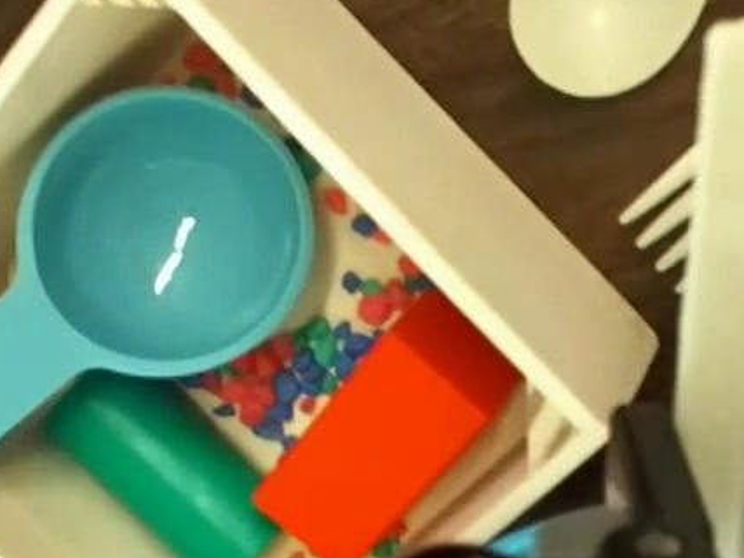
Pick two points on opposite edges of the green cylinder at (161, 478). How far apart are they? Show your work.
True size ~ 2.8 cm
Edge pixels: (129, 512), (211, 426)
Size in pixels = sqrt((211 - 129)**2 + (512 - 426)**2) = 119 px
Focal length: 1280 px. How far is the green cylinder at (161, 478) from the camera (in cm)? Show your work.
Distance from the camera = focal length * true size / size in pixels = 1280 * 2.8 / 119 = 30.1 cm
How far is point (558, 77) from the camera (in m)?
0.27
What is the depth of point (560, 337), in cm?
24.8
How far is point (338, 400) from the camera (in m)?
0.28
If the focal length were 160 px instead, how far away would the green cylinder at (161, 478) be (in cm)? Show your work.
Distance from the camera = focal length * true size / size in pixels = 160 * 2.8 / 119 = 3.8 cm
